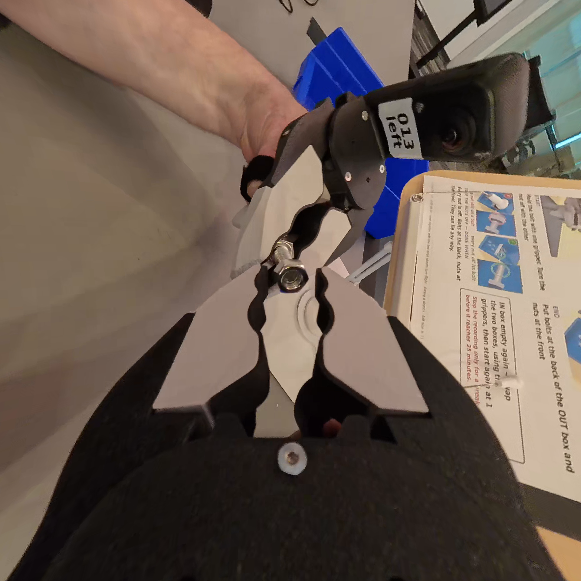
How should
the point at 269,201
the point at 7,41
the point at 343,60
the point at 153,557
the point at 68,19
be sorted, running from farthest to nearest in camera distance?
the point at 343,60 → the point at 7,41 → the point at 68,19 → the point at 269,201 → the point at 153,557

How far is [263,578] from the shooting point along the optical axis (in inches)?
1.42

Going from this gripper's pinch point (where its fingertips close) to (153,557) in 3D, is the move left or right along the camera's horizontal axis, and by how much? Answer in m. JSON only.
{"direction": "left", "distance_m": 0.022}

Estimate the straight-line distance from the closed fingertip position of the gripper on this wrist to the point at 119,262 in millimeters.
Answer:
193

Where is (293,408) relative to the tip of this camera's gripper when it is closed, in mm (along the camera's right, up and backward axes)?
(4, -164, -173)

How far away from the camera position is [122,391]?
0.065 m

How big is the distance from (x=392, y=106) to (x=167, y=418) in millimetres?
201

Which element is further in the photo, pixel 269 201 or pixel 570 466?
pixel 570 466

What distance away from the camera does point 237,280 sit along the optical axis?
11.1 cm

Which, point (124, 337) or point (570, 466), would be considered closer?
point (570, 466)

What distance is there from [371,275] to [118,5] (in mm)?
460

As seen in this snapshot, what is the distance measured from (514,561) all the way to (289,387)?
0.301 m

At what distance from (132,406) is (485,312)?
0.256 meters

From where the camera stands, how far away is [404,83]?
151mm

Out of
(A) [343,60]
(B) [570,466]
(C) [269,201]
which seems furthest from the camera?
(A) [343,60]

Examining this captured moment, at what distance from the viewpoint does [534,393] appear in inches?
7.08

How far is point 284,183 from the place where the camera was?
141mm

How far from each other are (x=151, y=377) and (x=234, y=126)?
0.215m

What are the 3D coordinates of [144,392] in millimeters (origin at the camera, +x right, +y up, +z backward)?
(-39, -27, -64)

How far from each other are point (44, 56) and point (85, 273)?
0.210 metres

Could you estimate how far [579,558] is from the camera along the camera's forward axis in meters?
0.142

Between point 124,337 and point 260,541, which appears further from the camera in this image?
point 124,337

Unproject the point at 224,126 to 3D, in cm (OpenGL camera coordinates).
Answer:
(-5.7, 14.2, -21.1)

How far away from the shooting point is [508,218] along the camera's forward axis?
9.86 inches

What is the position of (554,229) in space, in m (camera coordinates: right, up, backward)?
(0.258, 0.060, -0.238)

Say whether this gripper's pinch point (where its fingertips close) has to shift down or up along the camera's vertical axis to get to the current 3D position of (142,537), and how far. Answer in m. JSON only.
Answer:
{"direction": "down", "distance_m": 0.051}

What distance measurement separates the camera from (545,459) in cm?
16.2
